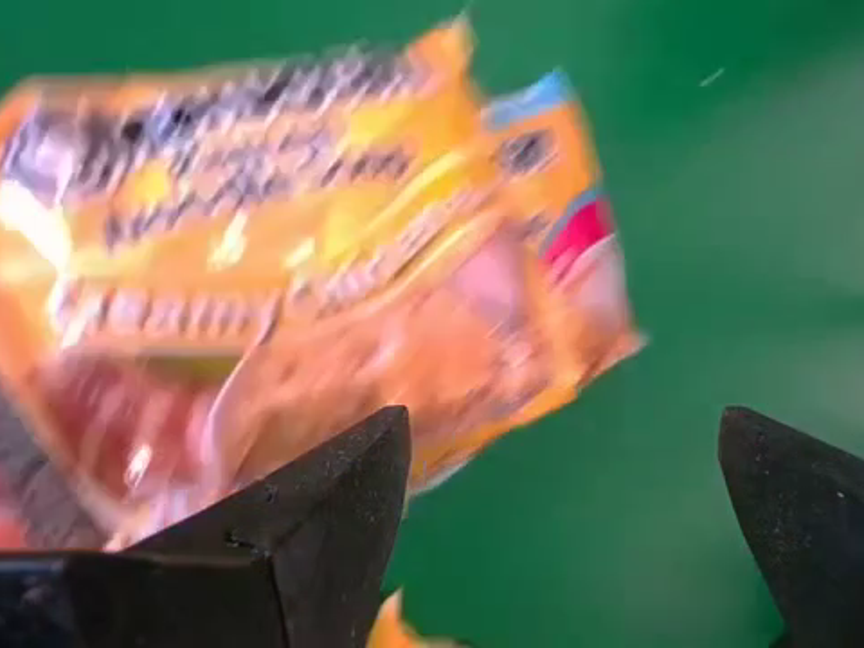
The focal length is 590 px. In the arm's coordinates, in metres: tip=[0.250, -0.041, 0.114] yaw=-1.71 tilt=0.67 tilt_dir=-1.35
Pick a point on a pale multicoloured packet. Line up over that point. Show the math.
Pale multicoloured packet: at (548, 159)
Where the gripper would land: (341, 348)
Error right in the picture ≈ 0.066 m
Error up in the picture ≈ 0.067 m
Picture right, in the arm's axes = (cos(yaw), sin(yaw)) = (cos(-1.71), sin(-1.71)) = (-0.139, -0.990)
Picture up, in the arm's axes = (-sin(yaw), cos(yaw)) = (0.990, -0.139)
Move = error right · picture right + error up · picture up = 0.066 · (-0.139, -0.990) + 0.067 · (0.990, -0.139) = (0.057, -0.075) m
Target = tip + move = (0.250, -0.041) + (0.057, -0.075) = (0.307, -0.116) m
Distance to move = √(0.057² + (-0.075)²) = 0.094 m
Lined up before moving (within 0.02 m)? 0.094 ≥ 0.02, so no
